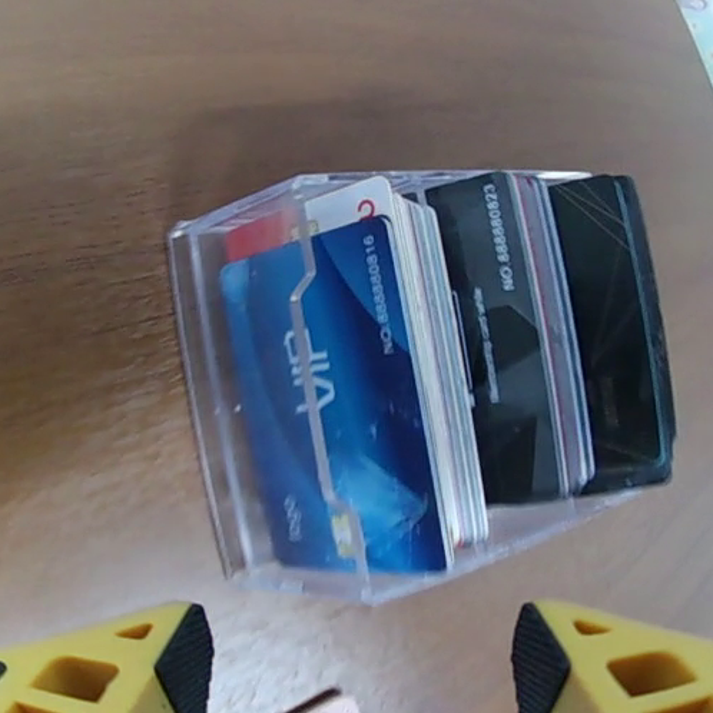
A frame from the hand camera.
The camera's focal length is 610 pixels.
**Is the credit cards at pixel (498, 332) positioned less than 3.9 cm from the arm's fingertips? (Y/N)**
N

